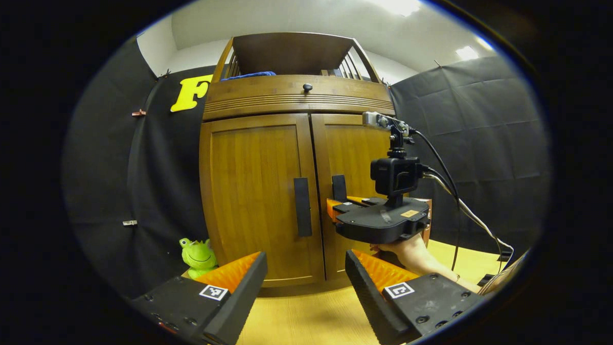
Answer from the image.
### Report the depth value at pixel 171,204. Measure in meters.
about 0.638 m

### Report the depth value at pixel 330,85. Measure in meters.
about 0.422 m

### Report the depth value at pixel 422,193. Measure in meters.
about 0.971 m

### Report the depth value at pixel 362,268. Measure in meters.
about 0.102 m

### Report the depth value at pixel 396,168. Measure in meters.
about 0.217 m

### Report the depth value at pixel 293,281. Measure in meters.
about 0.374 m

